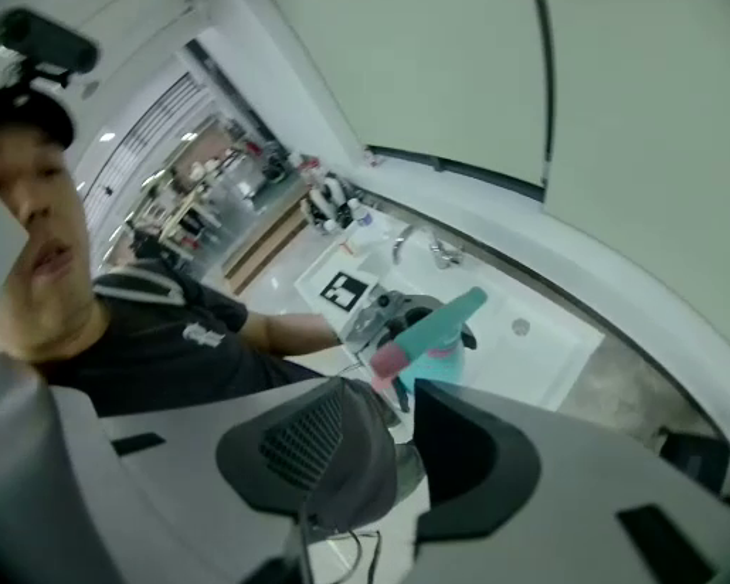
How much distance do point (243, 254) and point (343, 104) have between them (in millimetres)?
2330

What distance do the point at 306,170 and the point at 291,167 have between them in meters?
0.987

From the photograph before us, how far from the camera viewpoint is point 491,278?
0.603 m

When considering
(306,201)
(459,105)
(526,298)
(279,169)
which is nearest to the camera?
(526,298)

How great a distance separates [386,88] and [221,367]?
1759 mm

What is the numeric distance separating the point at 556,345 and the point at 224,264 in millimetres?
3735

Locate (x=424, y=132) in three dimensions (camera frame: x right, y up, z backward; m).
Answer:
(0.415, 1.125, -1.246)

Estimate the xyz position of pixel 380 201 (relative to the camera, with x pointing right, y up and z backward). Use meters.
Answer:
(0.168, 0.994, -2.232)

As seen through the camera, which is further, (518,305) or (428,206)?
(428,206)

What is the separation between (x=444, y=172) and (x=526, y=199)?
0.700 m

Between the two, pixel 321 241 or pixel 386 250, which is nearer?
pixel 386 250

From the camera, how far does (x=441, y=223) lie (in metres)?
1.655

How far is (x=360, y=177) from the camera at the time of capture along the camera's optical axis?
2.177 metres

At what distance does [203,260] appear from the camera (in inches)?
138.08

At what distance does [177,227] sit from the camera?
11.212 feet

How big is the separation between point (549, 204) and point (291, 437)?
1.466 meters

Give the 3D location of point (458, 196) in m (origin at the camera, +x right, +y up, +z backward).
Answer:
(0.668, 0.680, -1.357)

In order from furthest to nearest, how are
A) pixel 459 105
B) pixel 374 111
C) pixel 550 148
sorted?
pixel 374 111, pixel 459 105, pixel 550 148

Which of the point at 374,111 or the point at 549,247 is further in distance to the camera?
the point at 374,111

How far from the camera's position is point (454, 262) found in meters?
0.653

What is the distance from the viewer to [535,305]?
0.513m

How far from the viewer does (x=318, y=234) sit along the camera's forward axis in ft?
8.227

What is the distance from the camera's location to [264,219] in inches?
118.15
